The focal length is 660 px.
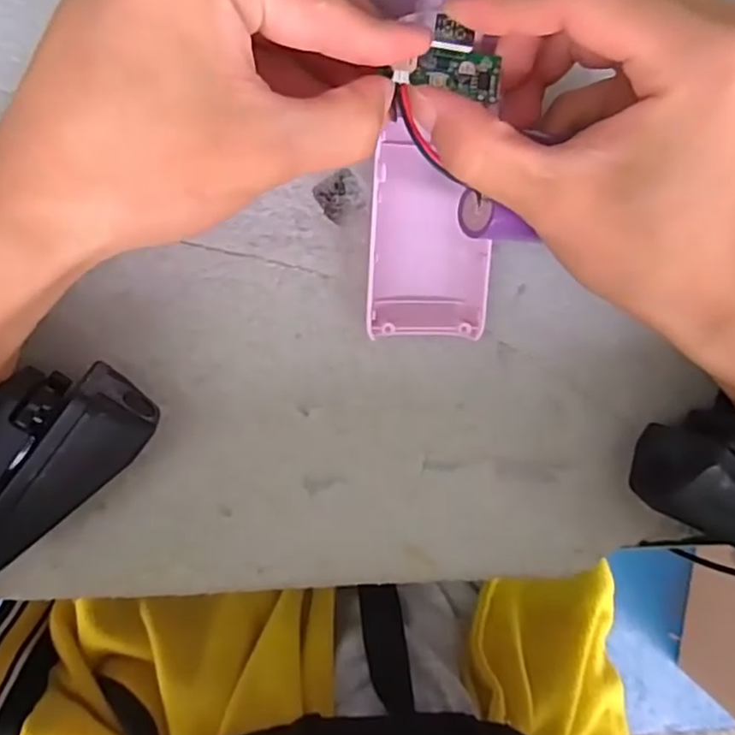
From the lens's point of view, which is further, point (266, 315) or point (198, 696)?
point (198, 696)

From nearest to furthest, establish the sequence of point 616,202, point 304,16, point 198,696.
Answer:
1. point 304,16
2. point 616,202
3. point 198,696

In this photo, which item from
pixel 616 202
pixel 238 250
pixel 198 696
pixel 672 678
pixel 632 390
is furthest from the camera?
pixel 672 678

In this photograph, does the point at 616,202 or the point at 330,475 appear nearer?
the point at 616,202

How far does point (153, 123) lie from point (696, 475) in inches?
8.05

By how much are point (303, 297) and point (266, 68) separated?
0.263ft

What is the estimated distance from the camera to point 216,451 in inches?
9.44

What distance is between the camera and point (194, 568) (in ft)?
0.805

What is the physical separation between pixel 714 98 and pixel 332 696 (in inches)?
13.31

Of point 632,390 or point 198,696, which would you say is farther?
point 198,696

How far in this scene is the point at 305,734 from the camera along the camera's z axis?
34.8cm

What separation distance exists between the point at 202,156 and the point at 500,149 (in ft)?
0.273

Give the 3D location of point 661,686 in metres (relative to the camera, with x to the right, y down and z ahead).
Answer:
(0.483, 0.522, 1.159)

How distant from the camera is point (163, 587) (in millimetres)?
245

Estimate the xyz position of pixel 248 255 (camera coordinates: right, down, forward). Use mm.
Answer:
(-43, -41, 233)

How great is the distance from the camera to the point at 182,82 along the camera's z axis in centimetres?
14.5

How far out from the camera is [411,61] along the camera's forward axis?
191 millimetres

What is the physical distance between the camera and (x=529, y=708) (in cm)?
39.5

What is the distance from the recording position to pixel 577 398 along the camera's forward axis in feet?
0.853

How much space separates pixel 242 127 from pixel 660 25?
0.341 ft

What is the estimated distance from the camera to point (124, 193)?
15.1 centimetres

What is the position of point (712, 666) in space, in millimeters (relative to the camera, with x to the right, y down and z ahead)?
(515, 444, 1056)

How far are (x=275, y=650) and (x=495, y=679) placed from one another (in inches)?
5.02
